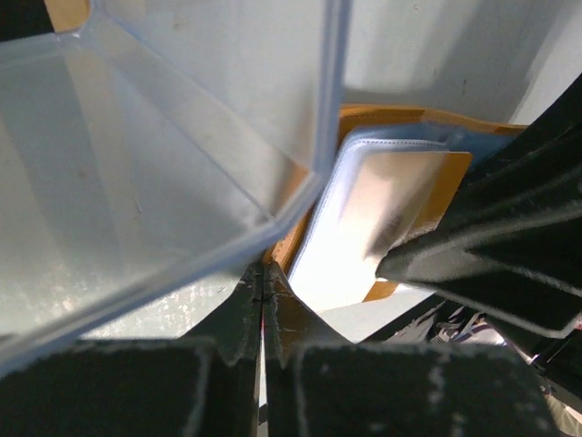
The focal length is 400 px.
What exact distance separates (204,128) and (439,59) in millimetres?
96

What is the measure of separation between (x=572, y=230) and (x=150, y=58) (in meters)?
0.157

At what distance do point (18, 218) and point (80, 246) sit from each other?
0.017 metres

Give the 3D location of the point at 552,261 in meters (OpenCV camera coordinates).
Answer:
(0.102, 0.017, 0.161)

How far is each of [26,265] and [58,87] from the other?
0.145 feet

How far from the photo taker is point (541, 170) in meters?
0.160

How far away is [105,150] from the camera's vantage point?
0.087 m

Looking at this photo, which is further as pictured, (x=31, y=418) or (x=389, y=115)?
(x=389, y=115)

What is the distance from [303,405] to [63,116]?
75 mm

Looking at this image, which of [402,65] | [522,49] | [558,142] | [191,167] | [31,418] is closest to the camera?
[31,418]

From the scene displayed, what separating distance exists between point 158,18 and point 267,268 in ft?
0.266

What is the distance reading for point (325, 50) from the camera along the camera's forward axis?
4.20 inches

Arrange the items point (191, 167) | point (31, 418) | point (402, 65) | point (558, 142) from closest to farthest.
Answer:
point (31, 418)
point (191, 167)
point (402, 65)
point (558, 142)

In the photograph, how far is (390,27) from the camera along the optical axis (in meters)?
0.121

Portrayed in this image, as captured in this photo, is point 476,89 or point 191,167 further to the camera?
point 476,89

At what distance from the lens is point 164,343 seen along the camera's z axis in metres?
0.034

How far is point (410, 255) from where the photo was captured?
164 millimetres

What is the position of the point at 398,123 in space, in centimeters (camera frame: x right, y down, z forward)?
(3.7, -3.3, 14.0)

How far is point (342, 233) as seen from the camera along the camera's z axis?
15.2cm

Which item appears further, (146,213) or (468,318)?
(468,318)

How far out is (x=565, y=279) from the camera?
0.519ft

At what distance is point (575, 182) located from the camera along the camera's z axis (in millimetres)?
141

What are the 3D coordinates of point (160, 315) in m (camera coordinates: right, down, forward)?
(-0.044, 0.033, 0.132)
